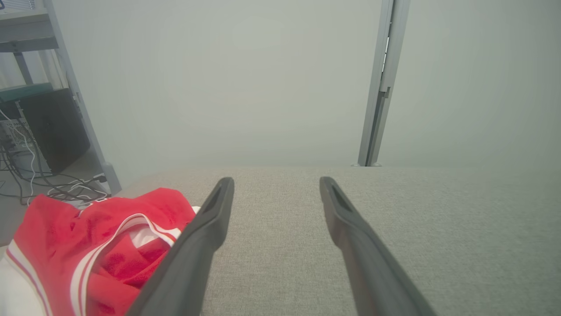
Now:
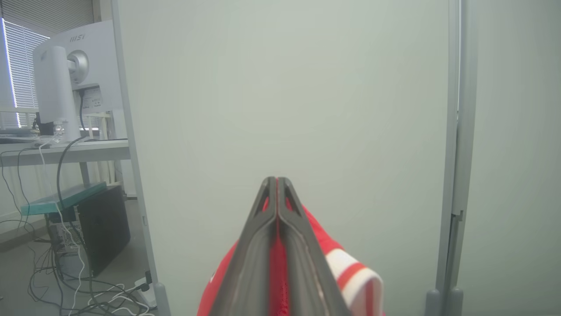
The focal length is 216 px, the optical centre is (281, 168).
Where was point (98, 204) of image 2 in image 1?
[44, 104]
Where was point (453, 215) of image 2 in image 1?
[380, 92]
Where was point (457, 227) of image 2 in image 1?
[382, 105]
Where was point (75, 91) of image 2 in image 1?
out of view
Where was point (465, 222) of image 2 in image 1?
[391, 99]
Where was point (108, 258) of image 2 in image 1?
[67, 161]
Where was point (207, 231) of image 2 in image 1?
[144, 107]
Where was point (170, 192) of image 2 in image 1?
[100, 63]
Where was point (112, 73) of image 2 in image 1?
out of view
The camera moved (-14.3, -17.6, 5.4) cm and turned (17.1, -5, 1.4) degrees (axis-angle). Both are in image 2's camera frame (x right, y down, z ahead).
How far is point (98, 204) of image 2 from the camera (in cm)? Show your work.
Same point in image 1: (44, 104)
Lens distortion: too large to triangulate
Estimated depth ≈ 122.4 cm
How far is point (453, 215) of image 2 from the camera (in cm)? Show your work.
Same point in image 1: (380, 92)
Lens distortion: small
Corrected for the turn = (380, 92) rotated by (-17.1, 5, -1.4) degrees = (396, 155)
Disparity in y = 155 − 215 = -60 px
Pixels from centre = 155 − 168 = -13 px
Depth = (focal length × move down − pixels from centre × move ahead) ÷ disparity = (216 × (-17.6) − (-13) × 5.4) ÷ (-60) = (-3801.6 − (-70.2)) ÷ (-60) = -3731.4 ÷ (-60) = 62.2 cm
